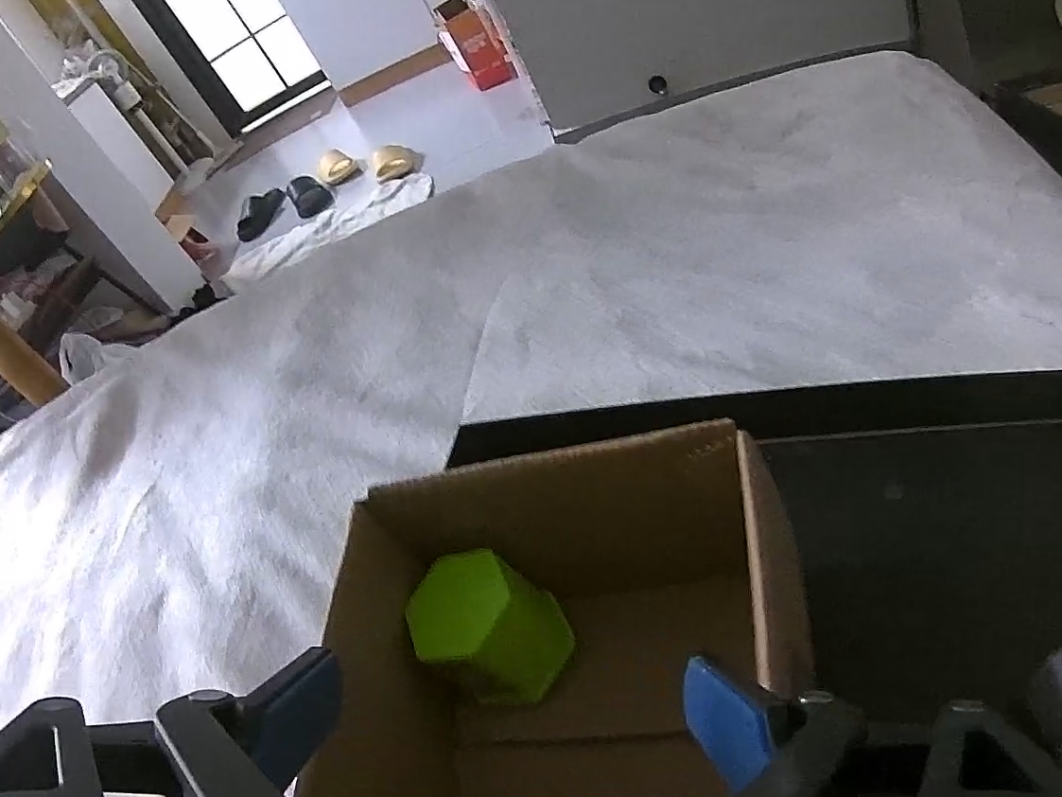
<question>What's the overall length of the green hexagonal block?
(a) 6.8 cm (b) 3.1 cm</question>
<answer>a</answer>
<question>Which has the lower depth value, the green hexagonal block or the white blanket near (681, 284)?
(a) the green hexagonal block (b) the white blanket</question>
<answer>a</answer>
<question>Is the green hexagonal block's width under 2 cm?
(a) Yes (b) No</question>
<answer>b</answer>
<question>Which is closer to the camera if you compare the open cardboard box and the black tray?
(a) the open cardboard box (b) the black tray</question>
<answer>a</answer>
